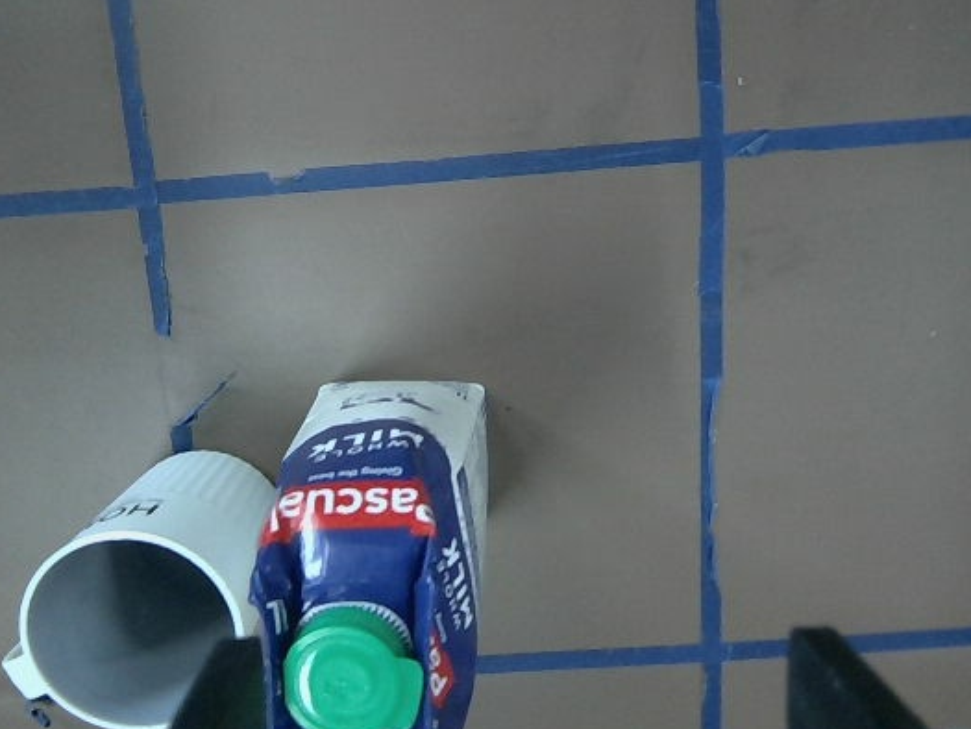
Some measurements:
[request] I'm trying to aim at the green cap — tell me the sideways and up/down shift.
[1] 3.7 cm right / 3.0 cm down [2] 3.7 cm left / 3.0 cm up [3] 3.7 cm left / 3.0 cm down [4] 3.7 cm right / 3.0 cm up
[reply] 3
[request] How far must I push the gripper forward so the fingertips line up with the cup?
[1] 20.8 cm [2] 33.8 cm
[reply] 1
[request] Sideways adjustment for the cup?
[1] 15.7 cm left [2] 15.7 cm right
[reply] 1
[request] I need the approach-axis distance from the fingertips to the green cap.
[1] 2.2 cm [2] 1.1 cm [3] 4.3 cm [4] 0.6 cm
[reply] 3
